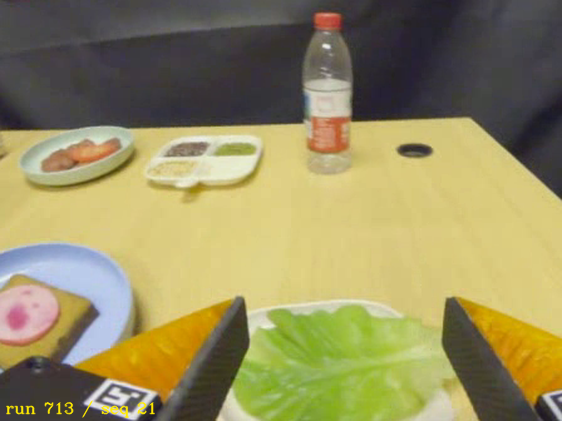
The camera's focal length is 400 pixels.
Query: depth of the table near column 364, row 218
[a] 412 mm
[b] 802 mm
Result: [a] 412 mm
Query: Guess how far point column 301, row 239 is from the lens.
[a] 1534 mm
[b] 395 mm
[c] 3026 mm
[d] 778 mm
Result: [b] 395 mm
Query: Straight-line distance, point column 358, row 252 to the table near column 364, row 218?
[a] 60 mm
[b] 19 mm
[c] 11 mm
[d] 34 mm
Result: [a] 60 mm
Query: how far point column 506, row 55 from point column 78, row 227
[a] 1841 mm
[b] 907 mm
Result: [b] 907 mm
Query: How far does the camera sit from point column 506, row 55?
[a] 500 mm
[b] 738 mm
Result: [b] 738 mm
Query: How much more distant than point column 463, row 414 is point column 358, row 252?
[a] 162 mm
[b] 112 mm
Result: [a] 162 mm
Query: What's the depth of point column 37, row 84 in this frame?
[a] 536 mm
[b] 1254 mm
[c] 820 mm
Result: [c] 820 mm
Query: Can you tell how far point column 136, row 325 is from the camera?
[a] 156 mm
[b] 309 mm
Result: [b] 309 mm
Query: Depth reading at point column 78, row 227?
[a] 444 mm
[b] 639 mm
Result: [a] 444 mm
